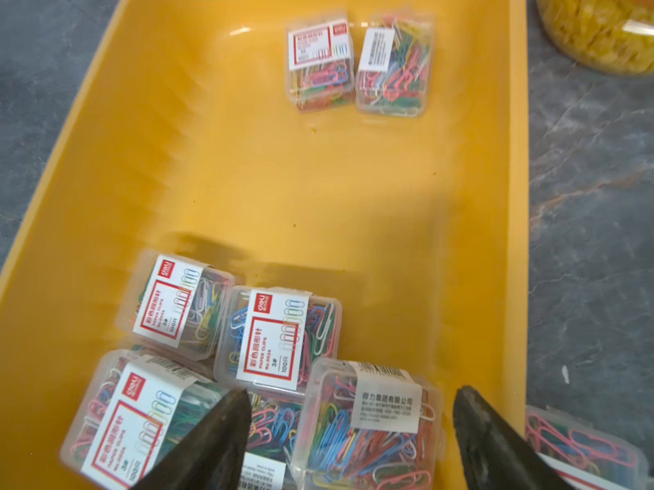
Input: What's the horizontal offset of the yellow tray at (366, 210) from the tool tip in this view?
Output: 0.9 centimetres to the right
Input: Depth of the yellow tray at (366, 210) from the viewer?
Output: 19.3 centimetres
Input: What vertical correction in the tool frame aligns the tool tip with the yellow tray at (366, 210)?
Output: 2.2 centimetres up
